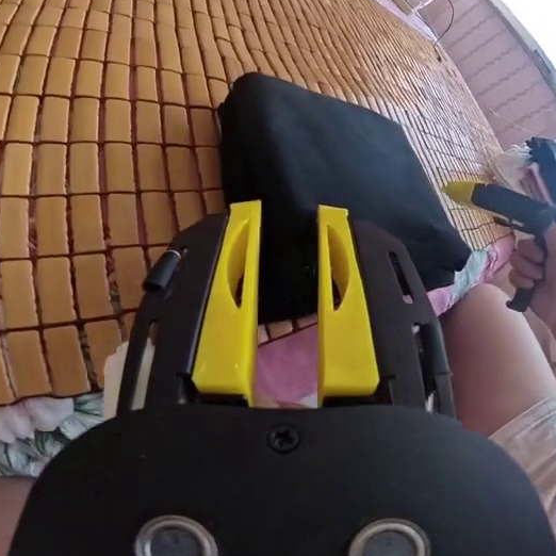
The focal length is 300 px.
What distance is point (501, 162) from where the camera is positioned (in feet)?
1.831

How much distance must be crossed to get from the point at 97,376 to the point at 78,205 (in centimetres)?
8.9

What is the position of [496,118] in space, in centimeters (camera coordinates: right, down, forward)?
(118.2, -78.2, 117.6)

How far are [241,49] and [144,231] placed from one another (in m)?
0.219

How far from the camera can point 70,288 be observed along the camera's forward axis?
5.20 inches

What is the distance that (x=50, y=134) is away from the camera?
134 millimetres

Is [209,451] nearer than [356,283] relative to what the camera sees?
Yes

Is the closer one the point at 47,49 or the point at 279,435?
the point at 279,435

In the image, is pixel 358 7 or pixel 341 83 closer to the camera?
pixel 341 83

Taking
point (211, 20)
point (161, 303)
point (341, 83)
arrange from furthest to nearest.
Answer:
point (341, 83) → point (211, 20) → point (161, 303)

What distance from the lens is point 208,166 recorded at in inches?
7.50

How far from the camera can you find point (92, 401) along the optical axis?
12.7cm

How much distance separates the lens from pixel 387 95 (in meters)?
0.385

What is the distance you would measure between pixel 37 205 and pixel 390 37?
76.2cm

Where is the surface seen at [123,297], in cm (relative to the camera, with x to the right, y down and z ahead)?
(-7.9, 1.3, 14.6)

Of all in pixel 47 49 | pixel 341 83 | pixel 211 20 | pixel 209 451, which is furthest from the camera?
pixel 341 83

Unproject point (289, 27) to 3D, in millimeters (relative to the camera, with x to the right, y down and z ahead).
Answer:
(11, -324, 301)

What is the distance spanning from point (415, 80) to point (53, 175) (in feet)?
2.237

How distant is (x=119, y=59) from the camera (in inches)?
6.47

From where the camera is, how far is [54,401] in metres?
0.116

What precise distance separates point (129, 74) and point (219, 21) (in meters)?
0.143

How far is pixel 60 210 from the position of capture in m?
0.134

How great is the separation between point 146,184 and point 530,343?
48.5cm
